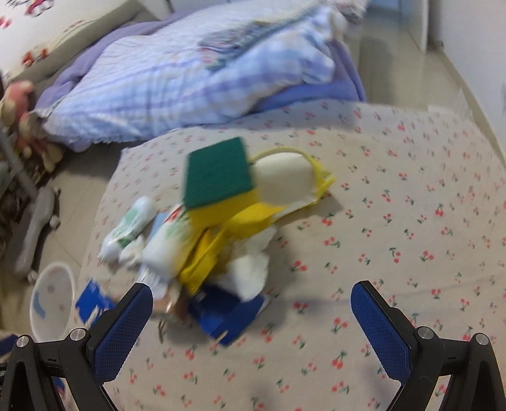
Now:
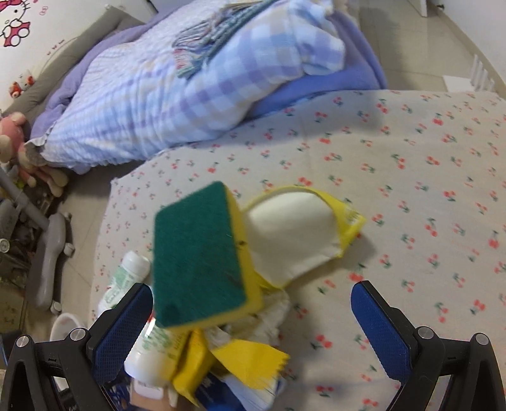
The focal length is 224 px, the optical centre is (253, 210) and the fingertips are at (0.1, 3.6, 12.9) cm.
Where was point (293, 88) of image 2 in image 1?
[292, 92]
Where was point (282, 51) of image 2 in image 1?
[289, 62]
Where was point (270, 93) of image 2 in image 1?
[275, 93]
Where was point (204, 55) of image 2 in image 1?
[228, 56]
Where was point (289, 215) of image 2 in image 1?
[283, 165]
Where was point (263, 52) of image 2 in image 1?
[275, 61]
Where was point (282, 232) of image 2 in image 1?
[278, 177]
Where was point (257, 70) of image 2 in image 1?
[268, 73]
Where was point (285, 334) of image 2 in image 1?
[269, 260]
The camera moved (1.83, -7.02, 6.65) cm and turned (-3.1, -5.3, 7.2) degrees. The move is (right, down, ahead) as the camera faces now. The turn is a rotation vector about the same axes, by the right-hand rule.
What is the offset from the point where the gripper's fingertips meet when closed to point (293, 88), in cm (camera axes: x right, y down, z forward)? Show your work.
Match in image 1: (292, 92)
Lens distortion: too large to triangulate
Depth by eye: about 24.8 cm
Right of the camera: about 5.0 cm
Down from the camera: about -15.4 cm
From the fingertips = (right, down, depth) - fingertips = (5.0, -15.4, 24.8) - (0.1, 3.6, 12.9) = (4.9, -19.0, 11.9) cm
Between the fingers? no
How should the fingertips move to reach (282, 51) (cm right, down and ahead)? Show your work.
Match in image 1: (289, 62)
Lens distortion: too large to triangulate
Depth by eye: about 18.5 cm
Right of the camera: about 3.0 cm
Down from the camera: about -16.2 cm
From the fingertips = (right, down, depth) - fingertips = (3.0, -16.2, 18.5) - (0.1, 3.6, 12.9) = (2.9, -19.8, 5.6) cm
Between the fingers? no
